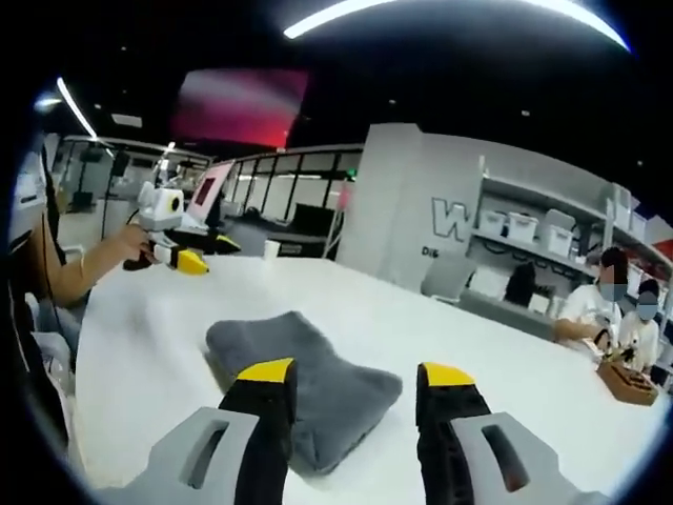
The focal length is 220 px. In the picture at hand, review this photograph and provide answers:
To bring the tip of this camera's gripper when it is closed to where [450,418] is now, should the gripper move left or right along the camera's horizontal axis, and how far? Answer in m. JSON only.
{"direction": "right", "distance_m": 0.023}

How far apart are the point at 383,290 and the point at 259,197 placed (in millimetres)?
5323

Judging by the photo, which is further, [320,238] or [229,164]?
[320,238]

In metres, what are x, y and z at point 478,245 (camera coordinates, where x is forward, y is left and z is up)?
(2.275, -1.497, 0.204)

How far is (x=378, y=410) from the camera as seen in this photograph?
0.202 meters

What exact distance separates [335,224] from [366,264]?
26.72 inches

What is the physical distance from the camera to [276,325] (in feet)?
1.119

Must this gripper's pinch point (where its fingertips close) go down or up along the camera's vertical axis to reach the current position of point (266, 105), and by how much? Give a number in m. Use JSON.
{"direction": "up", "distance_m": 0.596}

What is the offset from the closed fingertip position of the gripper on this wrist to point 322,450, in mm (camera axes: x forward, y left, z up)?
(14, 35, -108)

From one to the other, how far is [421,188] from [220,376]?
2873mm

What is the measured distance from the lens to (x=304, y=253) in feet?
9.214

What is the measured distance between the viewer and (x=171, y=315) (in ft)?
1.053

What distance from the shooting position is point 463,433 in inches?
1.86

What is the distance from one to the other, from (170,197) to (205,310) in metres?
0.245

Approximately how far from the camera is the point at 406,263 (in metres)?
2.766

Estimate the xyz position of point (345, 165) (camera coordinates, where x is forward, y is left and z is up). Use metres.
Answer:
(3.866, 0.085, 1.815)

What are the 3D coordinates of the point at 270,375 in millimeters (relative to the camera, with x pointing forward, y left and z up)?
(81, 33, -47)

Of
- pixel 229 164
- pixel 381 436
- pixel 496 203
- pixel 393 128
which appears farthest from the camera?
pixel 393 128

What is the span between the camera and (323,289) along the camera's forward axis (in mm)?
746

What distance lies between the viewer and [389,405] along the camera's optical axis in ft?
0.713

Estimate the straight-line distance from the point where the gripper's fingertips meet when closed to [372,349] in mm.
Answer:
332

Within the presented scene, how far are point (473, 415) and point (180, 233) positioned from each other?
0.417 m

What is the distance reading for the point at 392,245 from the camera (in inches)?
112.23

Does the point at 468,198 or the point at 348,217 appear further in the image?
the point at 348,217

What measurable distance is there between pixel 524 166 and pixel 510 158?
0.207m

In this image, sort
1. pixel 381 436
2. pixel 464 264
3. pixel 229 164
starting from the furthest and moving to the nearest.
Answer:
pixel 464 264 > pixel 229 164 > pixel 381 436

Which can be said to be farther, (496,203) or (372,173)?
(372,173)
